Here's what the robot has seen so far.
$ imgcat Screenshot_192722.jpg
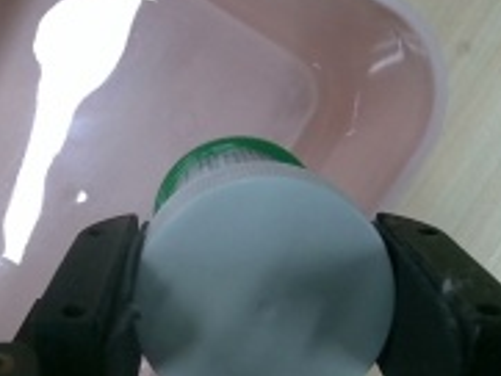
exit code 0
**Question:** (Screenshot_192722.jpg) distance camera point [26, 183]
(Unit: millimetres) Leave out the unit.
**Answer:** 264

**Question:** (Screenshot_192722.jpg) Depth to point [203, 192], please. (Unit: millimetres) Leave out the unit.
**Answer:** 89

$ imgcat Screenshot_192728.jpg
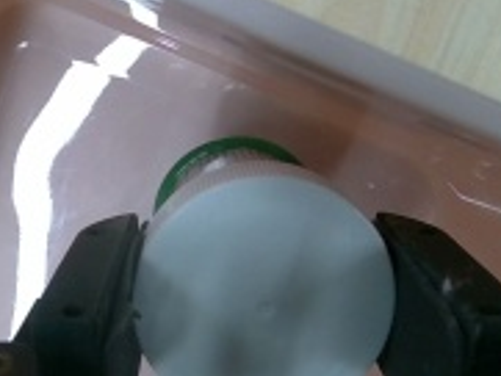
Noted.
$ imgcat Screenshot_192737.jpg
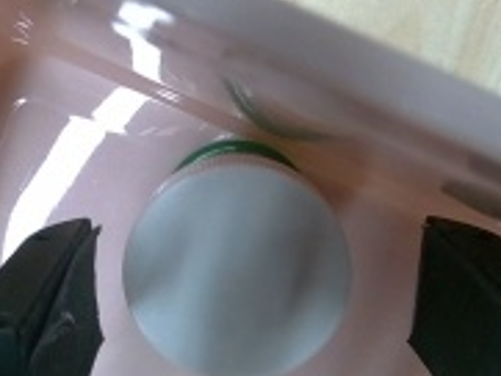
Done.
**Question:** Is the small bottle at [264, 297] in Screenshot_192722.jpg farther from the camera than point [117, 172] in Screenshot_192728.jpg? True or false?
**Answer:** False.

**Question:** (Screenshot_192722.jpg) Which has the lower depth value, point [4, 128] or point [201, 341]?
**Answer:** point [201, 341]

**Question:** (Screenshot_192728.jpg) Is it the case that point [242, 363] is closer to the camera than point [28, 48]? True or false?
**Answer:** True.

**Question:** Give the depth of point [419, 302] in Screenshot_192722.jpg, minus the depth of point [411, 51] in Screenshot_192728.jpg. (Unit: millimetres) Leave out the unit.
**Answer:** -91

